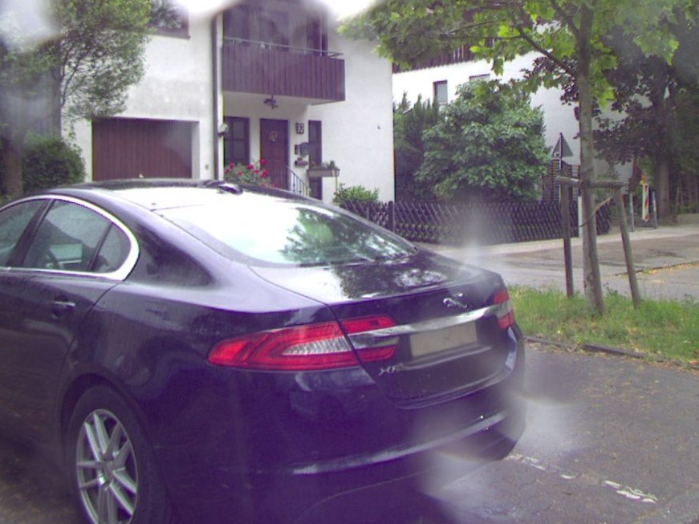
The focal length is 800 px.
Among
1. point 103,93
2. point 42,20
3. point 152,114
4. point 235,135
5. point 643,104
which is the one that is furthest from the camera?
point 643,104

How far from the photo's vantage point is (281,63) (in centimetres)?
1805

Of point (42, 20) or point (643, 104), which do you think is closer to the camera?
point (42, 20)

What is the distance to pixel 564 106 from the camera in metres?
29.7

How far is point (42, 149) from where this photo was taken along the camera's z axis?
511 inches

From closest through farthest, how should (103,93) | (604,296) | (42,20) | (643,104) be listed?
(604,296) → (42,20) → (103,93) → (643,104)

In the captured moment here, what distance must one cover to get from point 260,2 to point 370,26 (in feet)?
39.3

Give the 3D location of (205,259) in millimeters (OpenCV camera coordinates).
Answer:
(-844, -16, 4601)

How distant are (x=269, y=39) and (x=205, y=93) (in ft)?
11.7

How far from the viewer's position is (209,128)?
1693cm

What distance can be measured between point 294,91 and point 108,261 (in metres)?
15.5

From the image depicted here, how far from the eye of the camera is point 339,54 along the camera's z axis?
69.3 ft

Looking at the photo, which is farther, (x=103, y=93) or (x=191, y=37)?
(x=191, y=37)

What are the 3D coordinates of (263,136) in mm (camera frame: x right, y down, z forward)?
(-2171, -3037, 19692)

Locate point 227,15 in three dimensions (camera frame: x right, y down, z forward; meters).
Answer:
(-2.99, -5.77, 18.78)

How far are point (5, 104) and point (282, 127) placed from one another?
942 cm

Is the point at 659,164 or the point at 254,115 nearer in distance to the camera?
the point at 254,115

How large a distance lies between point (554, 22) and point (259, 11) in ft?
39.1

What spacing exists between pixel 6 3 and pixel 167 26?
20.2 ft

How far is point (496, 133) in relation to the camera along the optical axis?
1926 cm

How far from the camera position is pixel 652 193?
88.3 ft

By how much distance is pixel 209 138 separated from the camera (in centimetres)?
1694

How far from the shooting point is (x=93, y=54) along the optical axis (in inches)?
483
